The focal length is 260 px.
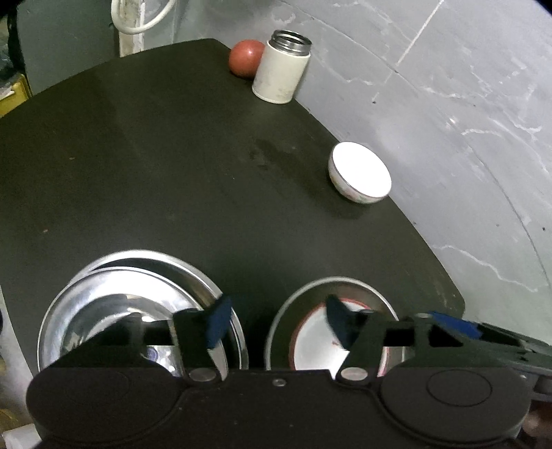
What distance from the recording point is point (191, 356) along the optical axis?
0.066m

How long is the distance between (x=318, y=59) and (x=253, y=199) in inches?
9.39

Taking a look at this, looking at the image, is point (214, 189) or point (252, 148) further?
point (252, 148)

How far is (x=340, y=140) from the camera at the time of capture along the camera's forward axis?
1.220 feet

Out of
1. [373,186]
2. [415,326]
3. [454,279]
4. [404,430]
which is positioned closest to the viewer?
[404,430]

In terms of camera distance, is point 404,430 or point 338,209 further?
point 338,209

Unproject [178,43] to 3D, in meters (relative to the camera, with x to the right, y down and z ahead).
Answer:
(-0.208, -0.392, 0.387)

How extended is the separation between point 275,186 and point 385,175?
0.478ft

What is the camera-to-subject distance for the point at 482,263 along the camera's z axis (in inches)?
10.87

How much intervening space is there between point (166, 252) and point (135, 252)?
4.0cm

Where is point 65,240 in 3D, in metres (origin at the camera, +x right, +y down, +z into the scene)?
(-0.219, 0.005, 0.195)

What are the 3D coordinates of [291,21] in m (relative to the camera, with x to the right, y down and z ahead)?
(0.017, -0.334, 0.299)

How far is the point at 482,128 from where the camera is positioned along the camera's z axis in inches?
7.99

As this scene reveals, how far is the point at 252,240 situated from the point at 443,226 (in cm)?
26.1

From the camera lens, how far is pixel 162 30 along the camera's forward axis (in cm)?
50.3

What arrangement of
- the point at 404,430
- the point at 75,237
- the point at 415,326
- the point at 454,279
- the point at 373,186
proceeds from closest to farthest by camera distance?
the point at 404,430 → the point at 415,326 → the point at 75,237 → the point at 373,186 → the point at 454,279

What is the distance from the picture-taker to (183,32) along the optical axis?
49.9 centimetres

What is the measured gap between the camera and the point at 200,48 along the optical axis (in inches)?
15.56

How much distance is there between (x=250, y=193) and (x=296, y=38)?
0.785 feet

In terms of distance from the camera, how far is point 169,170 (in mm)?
264

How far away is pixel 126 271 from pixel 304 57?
1.125 feet

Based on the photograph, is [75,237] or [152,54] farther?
[152,54]

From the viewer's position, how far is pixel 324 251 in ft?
0.915
